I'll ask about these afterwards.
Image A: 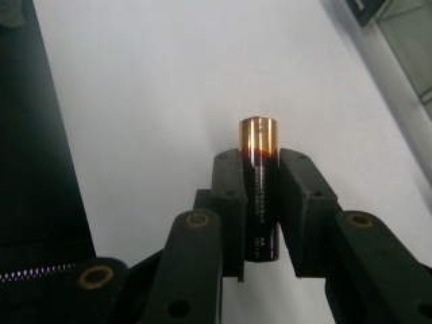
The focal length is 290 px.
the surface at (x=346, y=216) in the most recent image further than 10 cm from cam No.
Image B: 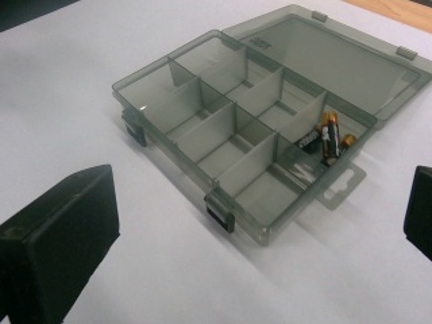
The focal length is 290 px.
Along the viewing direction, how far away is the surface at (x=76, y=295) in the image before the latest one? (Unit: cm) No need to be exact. Estimated at 5 cm.
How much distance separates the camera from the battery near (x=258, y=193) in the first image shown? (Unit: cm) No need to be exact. 9 cm or so.
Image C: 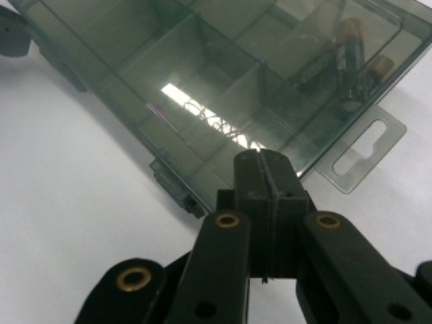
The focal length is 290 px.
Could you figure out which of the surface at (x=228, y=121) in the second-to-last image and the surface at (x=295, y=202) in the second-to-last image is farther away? The surface at (x=228, y=121) in the second-to-last image is further.
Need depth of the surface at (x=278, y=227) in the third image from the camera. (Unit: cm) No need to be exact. About 8 cm.
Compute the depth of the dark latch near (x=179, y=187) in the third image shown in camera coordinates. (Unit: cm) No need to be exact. I'd say 14 cm.
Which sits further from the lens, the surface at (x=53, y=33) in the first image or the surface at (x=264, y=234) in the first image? The surface at (x=53, y=33) in the first image is the farther one.
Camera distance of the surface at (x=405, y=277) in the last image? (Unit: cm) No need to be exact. Looks like 6 cm.
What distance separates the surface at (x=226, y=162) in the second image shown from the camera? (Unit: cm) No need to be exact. Roughly 26 cm.
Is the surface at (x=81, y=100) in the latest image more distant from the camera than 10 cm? Yes.
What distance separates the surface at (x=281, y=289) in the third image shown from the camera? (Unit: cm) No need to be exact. 14 cm from the camera.
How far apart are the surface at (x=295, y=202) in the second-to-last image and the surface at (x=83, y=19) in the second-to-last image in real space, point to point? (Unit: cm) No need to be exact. Around 42 cm.
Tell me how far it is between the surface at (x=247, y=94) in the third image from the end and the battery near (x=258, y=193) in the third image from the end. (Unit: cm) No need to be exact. Roughly 7 cm in a straight line.
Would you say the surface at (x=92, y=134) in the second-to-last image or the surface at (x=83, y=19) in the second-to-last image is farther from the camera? The surface at (x=83, y=19) in the second-to-last image, it's more distant.
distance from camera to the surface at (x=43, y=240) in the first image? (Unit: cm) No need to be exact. Its depth is about 15 cm.
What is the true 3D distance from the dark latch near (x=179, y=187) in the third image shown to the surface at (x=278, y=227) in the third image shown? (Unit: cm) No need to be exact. Roughly 7 cm in a straight line.
